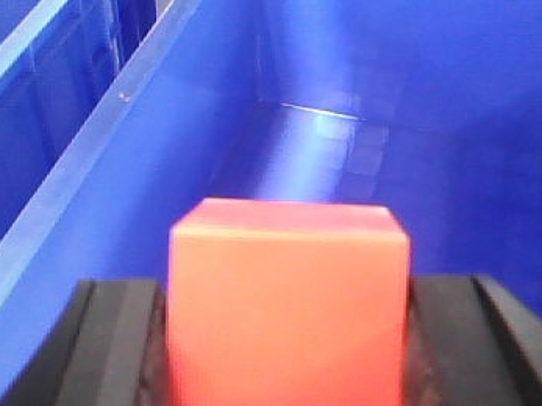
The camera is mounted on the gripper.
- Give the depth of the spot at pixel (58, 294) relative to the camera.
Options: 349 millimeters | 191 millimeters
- 349 millimeters
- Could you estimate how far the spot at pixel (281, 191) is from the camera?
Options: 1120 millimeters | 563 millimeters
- 563 millimeters
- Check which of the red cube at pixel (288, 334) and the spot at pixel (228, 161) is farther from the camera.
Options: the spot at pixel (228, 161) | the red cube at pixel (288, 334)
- the spot at pixel (228, 161)
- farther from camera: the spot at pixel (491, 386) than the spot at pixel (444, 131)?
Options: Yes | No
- No
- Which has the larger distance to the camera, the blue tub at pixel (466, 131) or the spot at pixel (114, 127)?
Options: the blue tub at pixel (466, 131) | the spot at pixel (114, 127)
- the blue tub at pixel (466, 131)
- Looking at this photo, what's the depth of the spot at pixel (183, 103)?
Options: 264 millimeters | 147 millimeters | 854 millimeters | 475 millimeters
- 475 millimeters
